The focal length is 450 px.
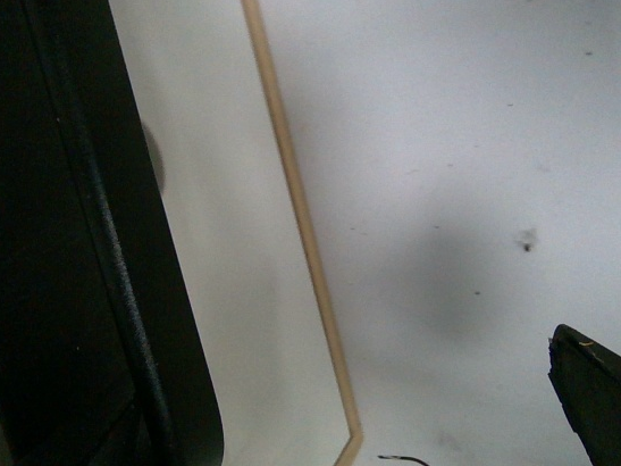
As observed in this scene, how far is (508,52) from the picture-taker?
0.603 feet

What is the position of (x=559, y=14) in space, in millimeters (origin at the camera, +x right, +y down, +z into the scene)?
(96, -84, 173)

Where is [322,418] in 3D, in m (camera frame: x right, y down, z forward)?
(0.006, 0.091, 0.221)

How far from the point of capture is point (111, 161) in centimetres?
7.7

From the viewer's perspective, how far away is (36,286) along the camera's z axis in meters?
0.082

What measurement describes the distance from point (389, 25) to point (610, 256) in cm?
13.6

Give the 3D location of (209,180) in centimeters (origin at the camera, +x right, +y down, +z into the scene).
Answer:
(-3.9, -2.0, 17.5)

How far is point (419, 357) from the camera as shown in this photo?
232 mm

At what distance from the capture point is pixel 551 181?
0.613 feet

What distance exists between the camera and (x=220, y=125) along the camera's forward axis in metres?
0.187

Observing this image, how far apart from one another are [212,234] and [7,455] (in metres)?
0.098

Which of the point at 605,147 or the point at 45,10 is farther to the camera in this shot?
the point at 605,147

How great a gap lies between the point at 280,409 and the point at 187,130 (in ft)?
0.397

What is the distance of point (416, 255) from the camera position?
22.1cm

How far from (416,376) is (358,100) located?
14.3cm

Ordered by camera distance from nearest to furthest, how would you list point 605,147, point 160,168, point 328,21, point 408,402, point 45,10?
1. point 45,10
2. point 160,168
3. point 605,147
4. point 328,21
5. point 408,402

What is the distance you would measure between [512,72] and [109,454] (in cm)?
19.0

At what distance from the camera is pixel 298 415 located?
0.204 metres

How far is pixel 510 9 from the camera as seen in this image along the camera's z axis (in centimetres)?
18.0

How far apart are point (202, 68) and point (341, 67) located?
6.9 cm

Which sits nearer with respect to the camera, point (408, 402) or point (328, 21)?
point (328, 21)

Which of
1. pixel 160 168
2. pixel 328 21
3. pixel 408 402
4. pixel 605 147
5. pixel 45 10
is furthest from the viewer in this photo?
pixel 408 402

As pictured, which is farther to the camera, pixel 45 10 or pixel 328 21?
pixel 328 21
